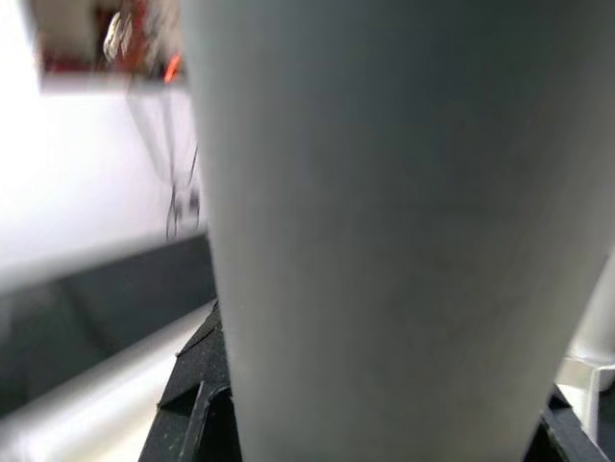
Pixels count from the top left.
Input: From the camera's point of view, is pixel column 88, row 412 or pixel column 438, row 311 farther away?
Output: pixel column 88, row 412
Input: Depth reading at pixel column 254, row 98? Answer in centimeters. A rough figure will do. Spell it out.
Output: four centimetres
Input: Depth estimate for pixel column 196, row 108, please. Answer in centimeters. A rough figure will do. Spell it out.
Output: five centimetres
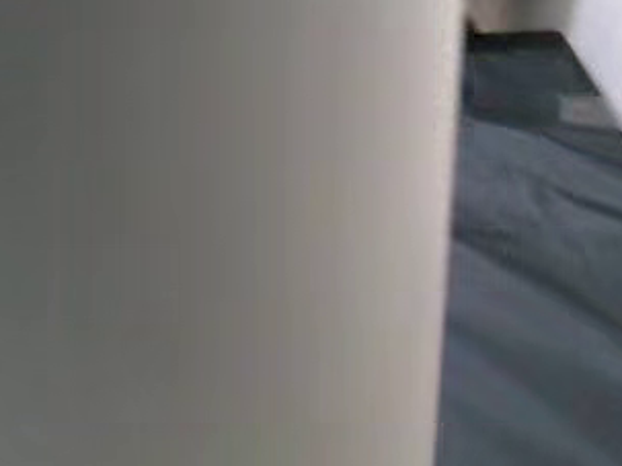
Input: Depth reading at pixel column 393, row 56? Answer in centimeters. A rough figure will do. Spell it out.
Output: four centimetres
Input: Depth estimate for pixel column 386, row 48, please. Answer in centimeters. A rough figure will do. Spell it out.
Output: four centimetres
